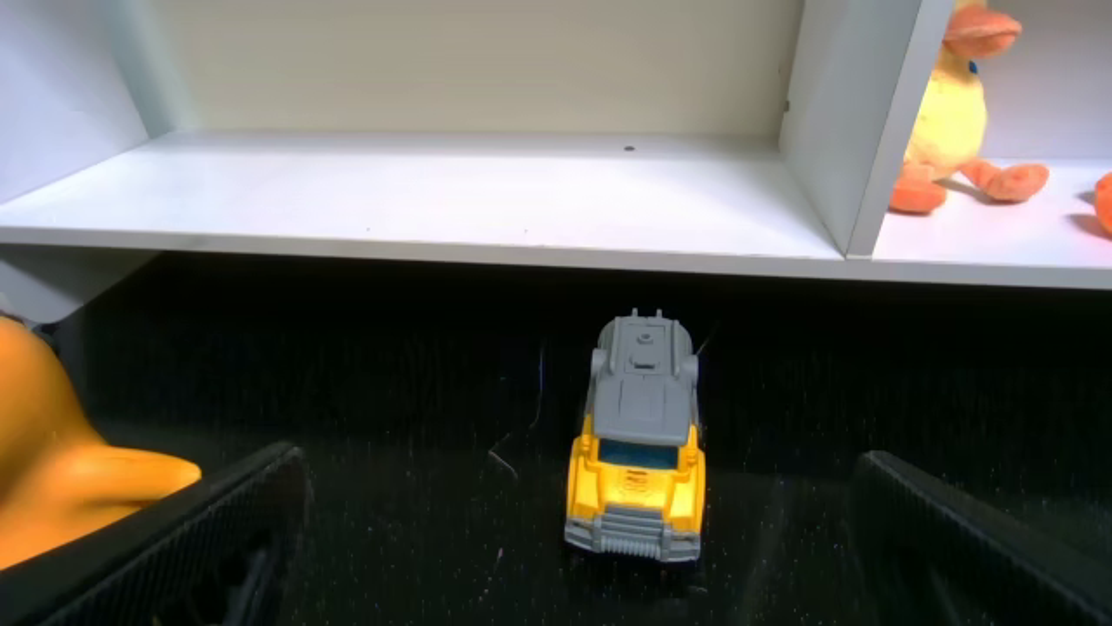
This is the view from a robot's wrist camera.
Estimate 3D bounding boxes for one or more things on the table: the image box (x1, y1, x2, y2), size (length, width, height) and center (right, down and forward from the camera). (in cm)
yellow toy truck: [565, 310, 705, 562]; [9.2, 5.4, 7.3]; [3.7, 6.1, 26.1] cm

